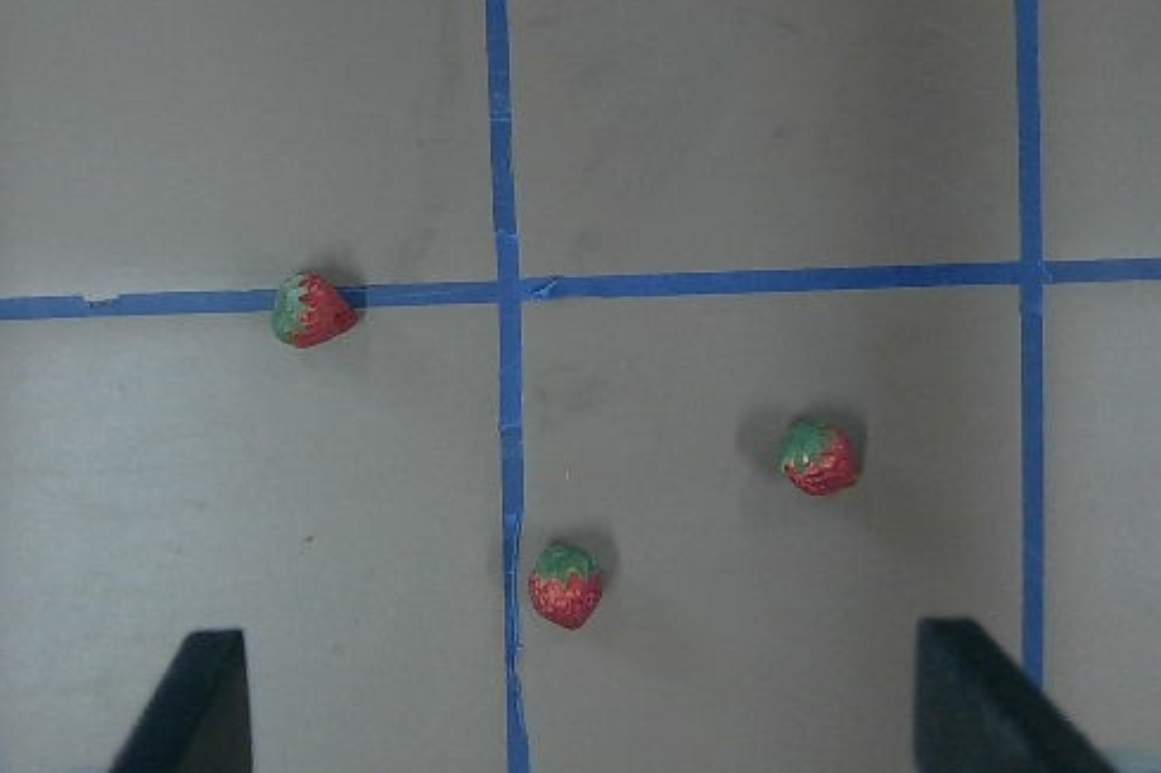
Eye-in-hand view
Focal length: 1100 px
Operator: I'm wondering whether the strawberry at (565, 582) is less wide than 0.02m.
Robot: no
